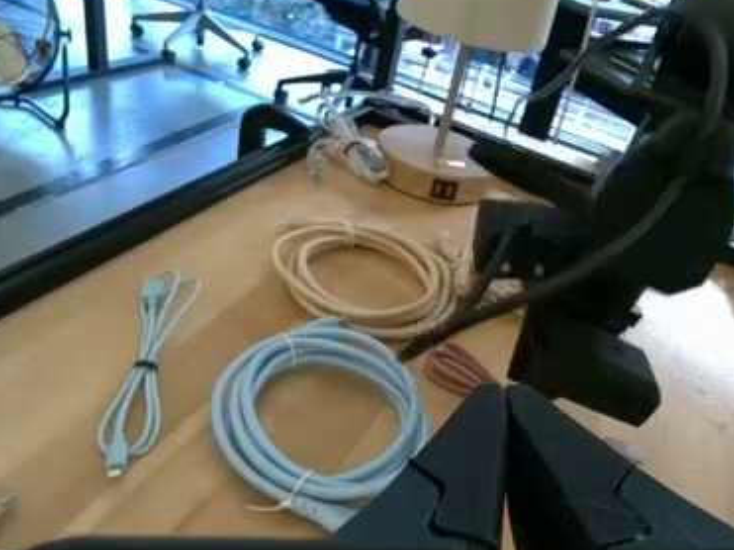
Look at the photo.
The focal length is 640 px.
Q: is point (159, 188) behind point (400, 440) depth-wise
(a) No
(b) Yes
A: b
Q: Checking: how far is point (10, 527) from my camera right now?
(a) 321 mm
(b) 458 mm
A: a
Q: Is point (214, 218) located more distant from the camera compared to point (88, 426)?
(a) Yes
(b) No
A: a
